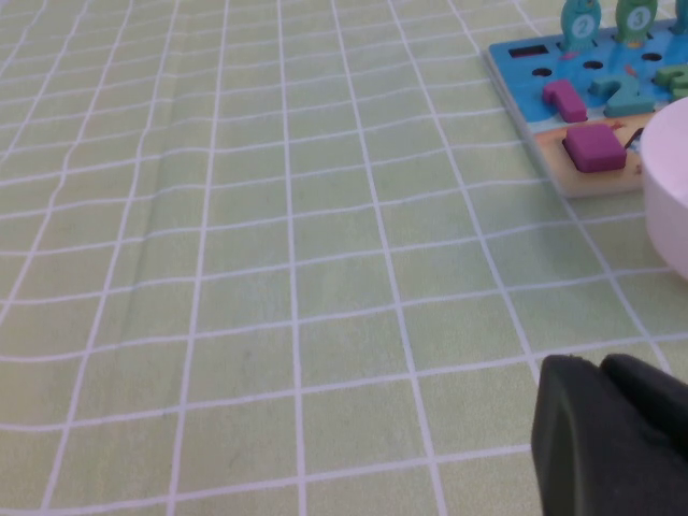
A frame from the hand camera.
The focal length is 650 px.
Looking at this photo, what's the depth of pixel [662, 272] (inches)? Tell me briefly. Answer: Pixel [662, 272] appears at a camera distance of 12.1in.
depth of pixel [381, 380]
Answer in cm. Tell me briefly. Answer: The distance from the camera to pixel [381, 380] is 27.6cm.
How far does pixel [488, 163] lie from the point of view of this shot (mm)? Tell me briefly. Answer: The distance between the lens and pixel [488, 163] is 387mm.
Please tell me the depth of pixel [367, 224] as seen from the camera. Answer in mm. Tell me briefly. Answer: Relative to the camera, pixel [367, 224] sits at a depth of 354mm.
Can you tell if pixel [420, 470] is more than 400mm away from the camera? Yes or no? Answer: no
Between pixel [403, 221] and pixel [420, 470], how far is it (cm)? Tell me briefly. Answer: In the real scene, pixel [420, 470] and pixel [403, 221] are separated by 14.9cm, point to point.
